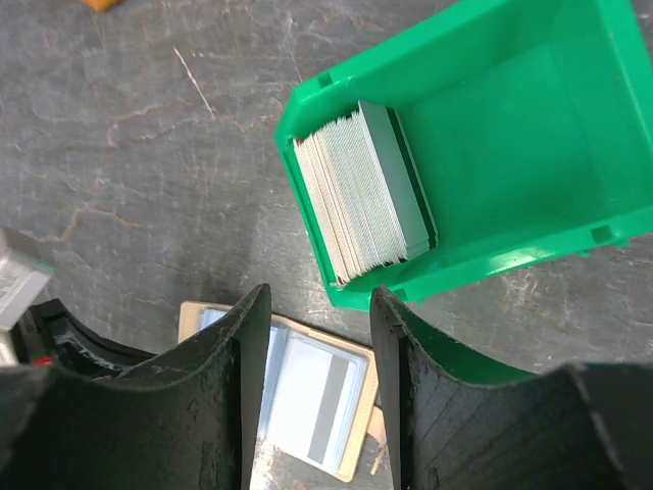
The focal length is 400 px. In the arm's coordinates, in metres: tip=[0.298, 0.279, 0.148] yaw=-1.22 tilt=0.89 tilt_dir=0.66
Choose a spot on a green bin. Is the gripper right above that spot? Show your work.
Green bin: pixel (520, 97)
Spot straight below the gripper: (369, 270)
Gap right in the image ~ 0.080 m
Gap up in the image ~ 0.100 m
Image right, in the arm's axes = (cos(yaw), sin(yaw)) = (cos(-1.22), sin(-1.22)) = (0.344, -0.939)
Image up, in the arm's axes = (-sin(yaw), cos(yaw)) = (0.939, 0.344)
Move = gap right * image right + gap up * image up = 0.080 * (0.344, -0.939) + 0.100 * (0.939, 0.344) = (0.121, -0.041) m
Target = tip + move = (0.298, 0.279) + (0.121, -0.041) = (0.419, 0.238) m
Length of the move = sqrt(0.121**2 + (-0.041)**2) = 0.128 m
Lined up (within 0.02 m)? 0.128 >= 0.02, so no
